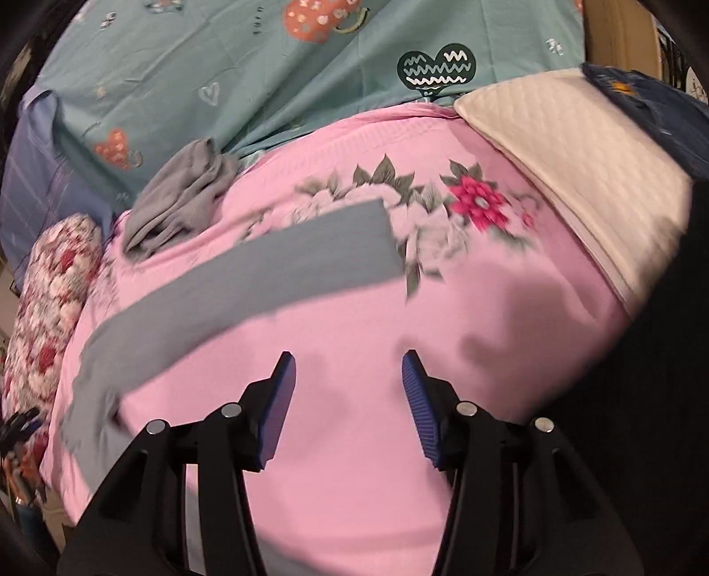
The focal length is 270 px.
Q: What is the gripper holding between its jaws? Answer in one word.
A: Nothing
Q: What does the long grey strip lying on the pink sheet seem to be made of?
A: It seems to be made of fabric.
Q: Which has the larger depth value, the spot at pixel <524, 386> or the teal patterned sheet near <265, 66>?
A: teal patterned sheet near <265, 66>
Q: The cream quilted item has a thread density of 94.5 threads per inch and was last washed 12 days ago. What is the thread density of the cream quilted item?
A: The thread density of the cream quilted item is 94.5 threads per inch.
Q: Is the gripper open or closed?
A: The gripper is open.
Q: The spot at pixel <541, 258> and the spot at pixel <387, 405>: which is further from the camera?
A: spot at pixel <541, 258>
